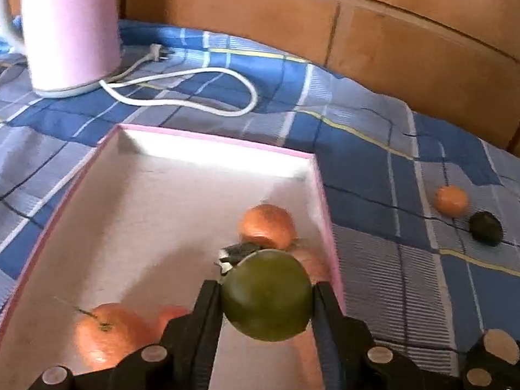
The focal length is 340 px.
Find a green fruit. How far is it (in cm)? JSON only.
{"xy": [266, 296], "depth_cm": 10.5}
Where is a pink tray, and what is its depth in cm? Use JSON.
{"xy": [213, 143], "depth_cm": 29.4}
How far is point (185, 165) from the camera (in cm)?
29.7
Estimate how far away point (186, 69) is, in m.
0.480
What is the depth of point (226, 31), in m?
0.495
